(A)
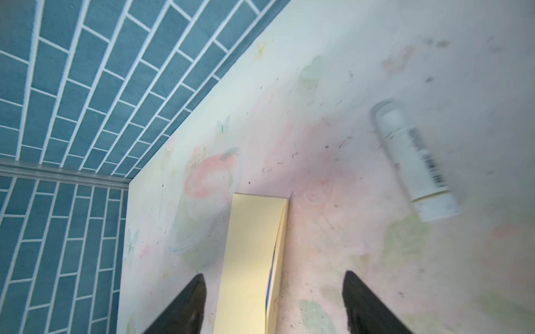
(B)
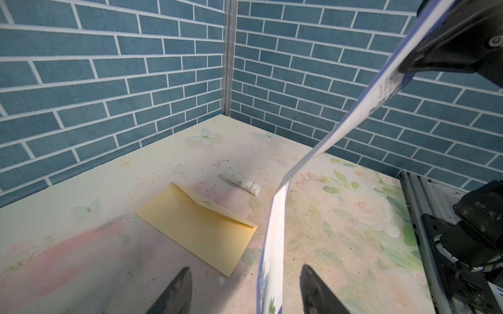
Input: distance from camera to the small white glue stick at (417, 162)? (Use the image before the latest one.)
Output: 0.149 meters, roughly.
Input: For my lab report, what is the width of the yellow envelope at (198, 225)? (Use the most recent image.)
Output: Best guess: 0.104 meters.
